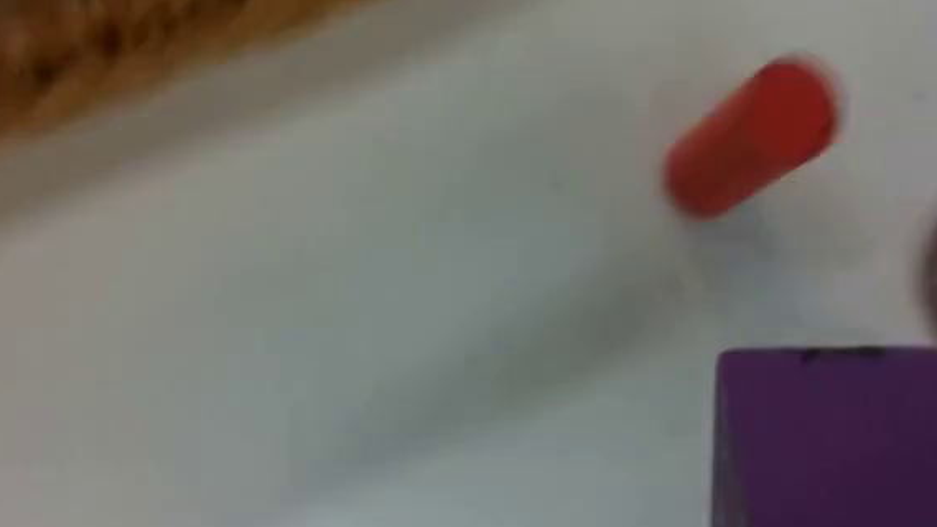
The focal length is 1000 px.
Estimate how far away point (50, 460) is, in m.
0.297
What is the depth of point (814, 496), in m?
0.117
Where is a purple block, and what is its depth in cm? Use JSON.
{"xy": [852, 526], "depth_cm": 11.4}
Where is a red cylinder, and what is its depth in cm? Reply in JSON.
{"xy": [753, 137], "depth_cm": 28.3}
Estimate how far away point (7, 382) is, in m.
0.296
